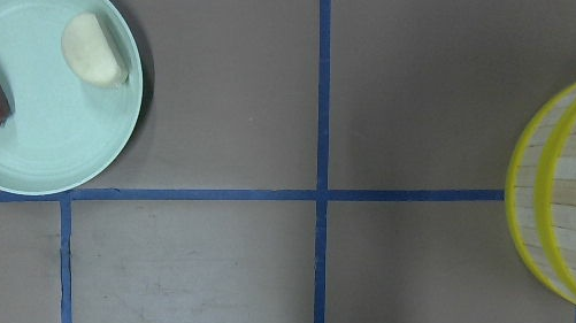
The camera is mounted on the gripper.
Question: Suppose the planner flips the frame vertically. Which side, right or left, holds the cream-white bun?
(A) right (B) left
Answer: B

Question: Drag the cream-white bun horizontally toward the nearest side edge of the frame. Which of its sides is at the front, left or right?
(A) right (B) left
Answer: B

